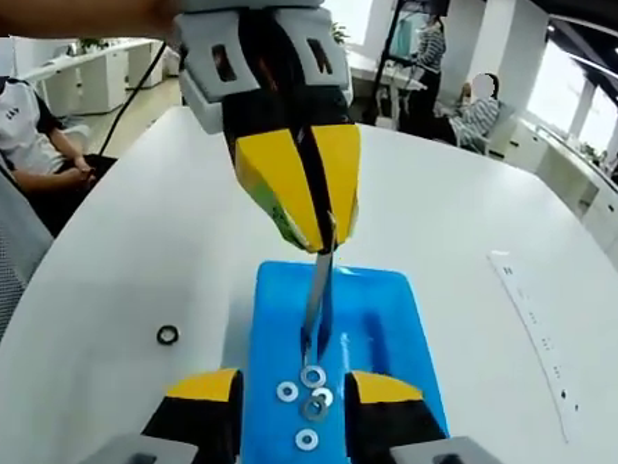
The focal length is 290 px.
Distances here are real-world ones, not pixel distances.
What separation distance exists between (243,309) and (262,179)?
0.172 metres

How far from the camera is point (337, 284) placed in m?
0.235

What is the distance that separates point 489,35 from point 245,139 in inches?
179.84

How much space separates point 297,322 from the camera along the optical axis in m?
0.241

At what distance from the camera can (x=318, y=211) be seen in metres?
0.109

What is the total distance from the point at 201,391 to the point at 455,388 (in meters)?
0.228

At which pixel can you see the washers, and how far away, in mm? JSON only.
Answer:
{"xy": [312, 377], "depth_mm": 203}

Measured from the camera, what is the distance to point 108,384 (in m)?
0.160

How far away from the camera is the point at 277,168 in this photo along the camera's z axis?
0.101 m

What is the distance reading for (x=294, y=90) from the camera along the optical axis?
11.4cm

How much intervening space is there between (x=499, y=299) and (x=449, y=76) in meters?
4.336

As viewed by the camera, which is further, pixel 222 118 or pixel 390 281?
pixel 390 281

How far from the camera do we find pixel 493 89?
68.89 inches

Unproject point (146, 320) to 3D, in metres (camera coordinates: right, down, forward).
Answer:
(-0.137, 0.075, 0.212)

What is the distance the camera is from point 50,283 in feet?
0.678

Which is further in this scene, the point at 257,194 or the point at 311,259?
the point at 311,259

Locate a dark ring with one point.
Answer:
(168, 334)

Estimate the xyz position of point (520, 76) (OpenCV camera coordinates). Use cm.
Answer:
(299.0, -220.0, 288.1)

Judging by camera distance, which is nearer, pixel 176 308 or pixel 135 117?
pixel 176 308
